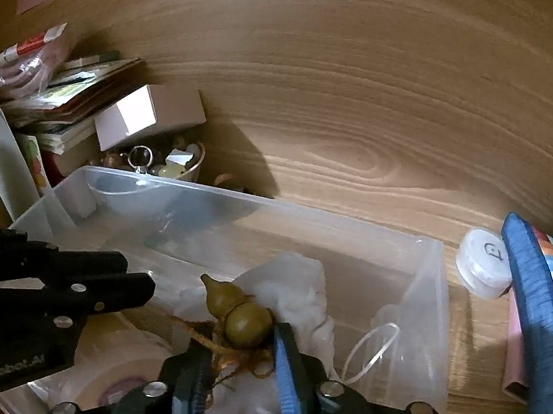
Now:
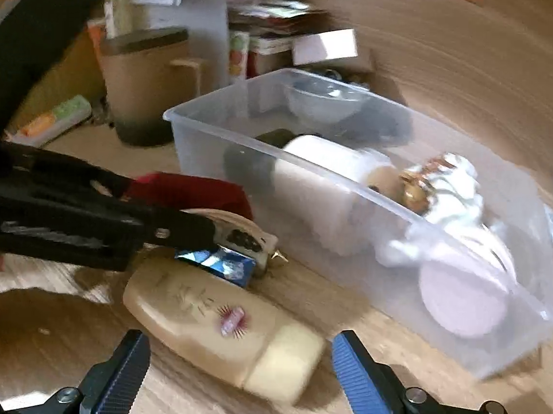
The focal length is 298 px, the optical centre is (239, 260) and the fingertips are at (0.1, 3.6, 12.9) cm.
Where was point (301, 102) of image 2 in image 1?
[110, 201]
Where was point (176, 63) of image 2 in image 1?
out of view
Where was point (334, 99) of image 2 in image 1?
[144, 189]
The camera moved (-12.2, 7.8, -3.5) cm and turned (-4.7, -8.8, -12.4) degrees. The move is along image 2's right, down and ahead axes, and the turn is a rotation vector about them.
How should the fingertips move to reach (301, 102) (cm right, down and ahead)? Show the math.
Match in image 1: (110, 201)
Lens distortion: too large to triangulate
Depth ≈ 27.2 cm
Right of the camera ≈ 6.4 cm
Down from the camera ≈ -16.3 cm
Offset = (right, down, depth) - fingertips = (6.4, -16.3, 27.2) - (0.1, 3.6, 12.9) = (6.3, -19.9, 14.3) cm
Would the fingertips close on that exact spot? no
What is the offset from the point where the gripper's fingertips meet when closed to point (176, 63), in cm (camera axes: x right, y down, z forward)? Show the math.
Match in image 1: out of view, so can't triangulate
Depth ≈ 21.9 cm
Right of the camera ≈ -5.6 cm
Down from the camera ≈ -17.5 cm
Offset = (right, down, depth) - fingertips = (-5.6, -17.5, 21.9) - (0.1, 3.6, 12.9) = (-5.7, -21.1, 9.0) cm
Would the fingertips close on that exact spot? no
